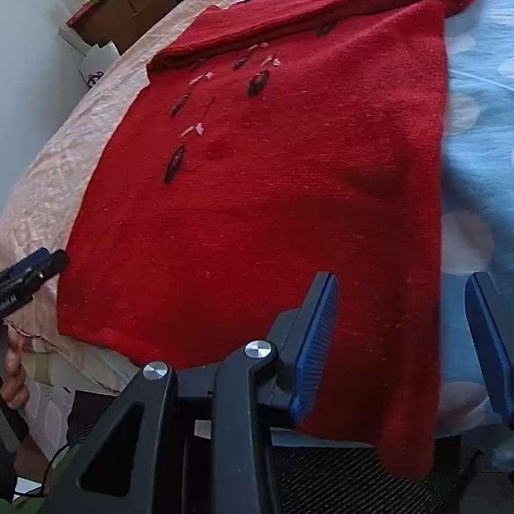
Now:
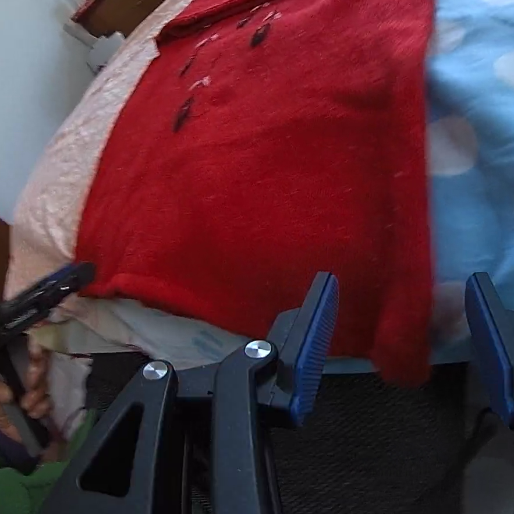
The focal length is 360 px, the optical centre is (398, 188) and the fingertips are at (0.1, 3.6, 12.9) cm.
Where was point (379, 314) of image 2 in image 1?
[386, 412]
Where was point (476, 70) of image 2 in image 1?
[493, 159]
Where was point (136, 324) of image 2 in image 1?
[125, 375]
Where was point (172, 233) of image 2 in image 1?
[163, 301]
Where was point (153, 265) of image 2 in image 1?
[144, 330]
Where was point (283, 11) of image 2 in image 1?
[283, 57]
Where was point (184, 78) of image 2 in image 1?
[176, 120]
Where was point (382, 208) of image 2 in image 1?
[391, 306]
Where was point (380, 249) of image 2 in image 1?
[388, 349]
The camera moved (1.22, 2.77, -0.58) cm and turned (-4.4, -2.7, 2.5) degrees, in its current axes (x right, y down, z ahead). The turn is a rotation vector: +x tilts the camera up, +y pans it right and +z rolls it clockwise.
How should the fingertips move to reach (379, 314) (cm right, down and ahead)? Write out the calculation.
In image 1: (386, 412)
Lens distortion: too large to triangulate
Estimated depth ≈ 13.1 cm
Right of the camera ≈ -0.8 cm
Down from the camera ≈ 4.8 cm
Offset = (right, down, depth) - fingertips = (-0.8, 4.8, 13.1) - (0.1, 3.6, 12.9) = (-0.9, 1.2, 0.2) cm
Would the fingertips close on that exact spot? maybe
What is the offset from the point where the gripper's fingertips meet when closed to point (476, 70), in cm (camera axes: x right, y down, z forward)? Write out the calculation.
In image 1: (493, 159)
Lens distortion: too large to triangulate
Estimated depth ≈ 15.5 cm
Right of the camera ≈ 3.5 cm
Down from the camera ≈ -5.4 cm
Offset = (right, down, depth) - fingertips = (3.5, -5.4, 15.5) - (0.1, 3.6, 12.9) = (3.4, -9.0, 2.6) cm
Would the fingertips close on that exact spot? no
